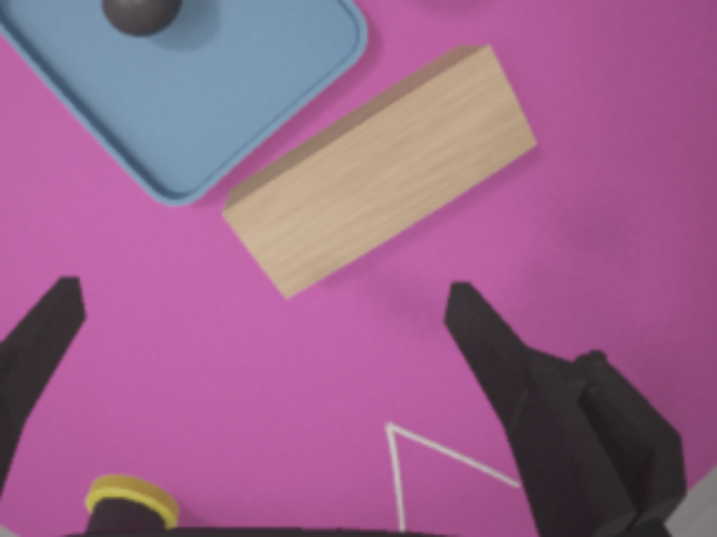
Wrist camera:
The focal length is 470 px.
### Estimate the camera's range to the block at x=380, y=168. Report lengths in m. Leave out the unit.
0.228

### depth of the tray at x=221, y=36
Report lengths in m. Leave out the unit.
0.221

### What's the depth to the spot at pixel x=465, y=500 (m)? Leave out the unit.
0.438

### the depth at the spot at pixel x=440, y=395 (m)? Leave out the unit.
0.361

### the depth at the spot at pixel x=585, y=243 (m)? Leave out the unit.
0.319

